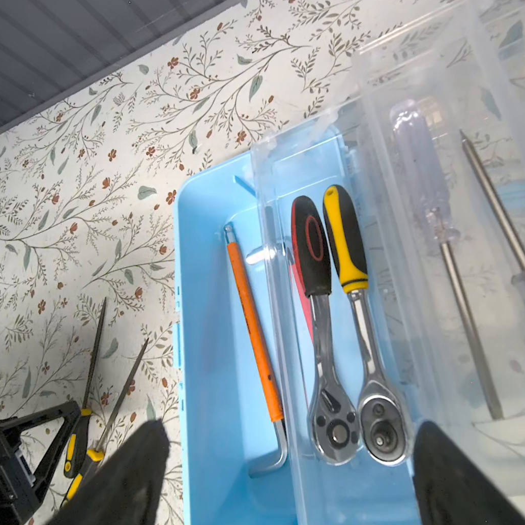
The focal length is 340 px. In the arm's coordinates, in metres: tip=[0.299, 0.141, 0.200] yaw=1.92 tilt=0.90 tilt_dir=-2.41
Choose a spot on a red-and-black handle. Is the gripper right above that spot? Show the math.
Red-and-black handle: at (312, 254)
Going straight down, the gripper lands at: (365, 411)
Offset right in the image ≈ -0.024 m
Offset up in the image ≈ 0.082 m
Image right, in the arm's axes = (cos(yaw), sin(yaw)) = (cos(1.92), sin(1.92)) = (-0.342, 0.940)
Image up, in the arm's axes = (-sin(yaw), cos(yaw)) = (-0.940, -0.342)
Move = offset right × image right + offset up × image up = -0.024 × (-0.342, 0.940) + 0.082 × (-0.940, -0.342) = (-0.069, -0.051) m
Target = tip + move = (0.299, 0.141) + (-0.069, -0.051) = (0.230, 0.090) m
Distance to move = √((-0.069)² + (-0.051)²) = 0.086 m
Lined up (within 0.02 m)? 0.086 ≥ 0.02, so no
